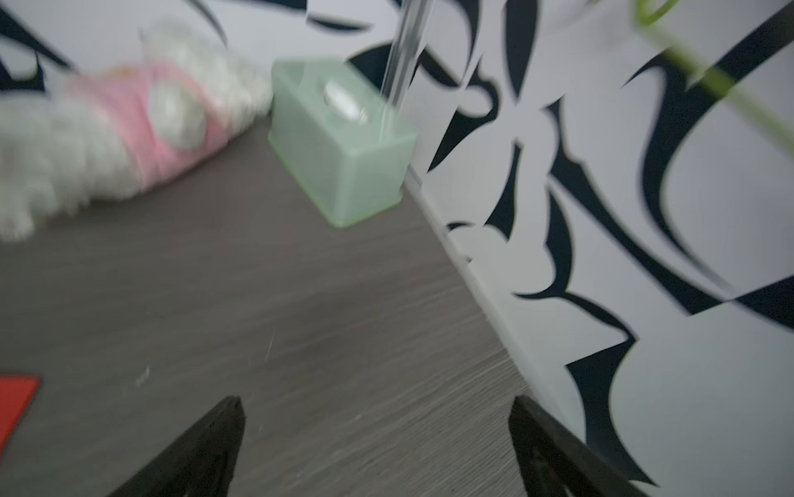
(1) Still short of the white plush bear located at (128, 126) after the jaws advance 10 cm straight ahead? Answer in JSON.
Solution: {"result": true}
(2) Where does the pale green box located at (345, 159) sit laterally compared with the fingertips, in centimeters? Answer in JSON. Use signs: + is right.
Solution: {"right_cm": -4.2}
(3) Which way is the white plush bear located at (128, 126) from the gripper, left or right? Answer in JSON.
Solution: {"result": "left"}
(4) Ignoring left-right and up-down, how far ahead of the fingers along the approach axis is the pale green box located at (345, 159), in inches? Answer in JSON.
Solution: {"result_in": 9.5}
